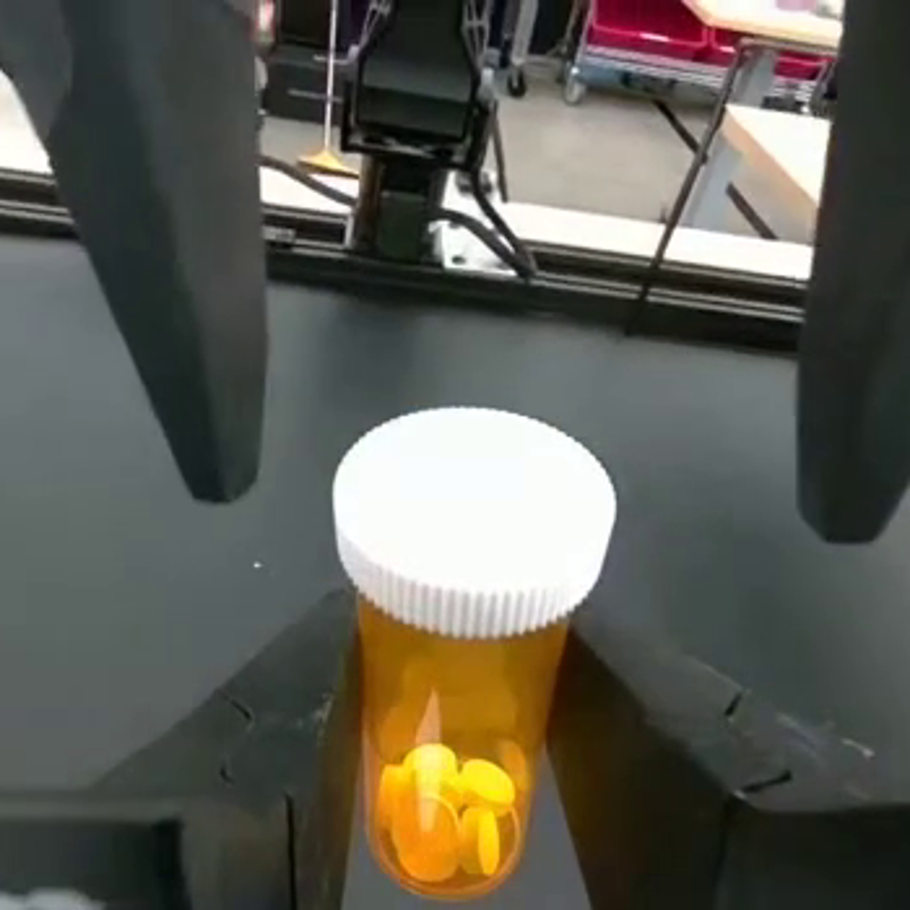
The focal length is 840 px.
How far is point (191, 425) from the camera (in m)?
0.084
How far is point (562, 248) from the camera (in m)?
0.595
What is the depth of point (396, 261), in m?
0.537
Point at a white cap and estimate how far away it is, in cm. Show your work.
Position in the image: (477, 505)
Edges: (336, 522), (612, 522)
Size in the image = 612 - 336 = 276 px
True size ≈ 2.6 cm
Depth = focal length · true size / size in the image = 840 · 2.6 / 276 = 7.9 cm
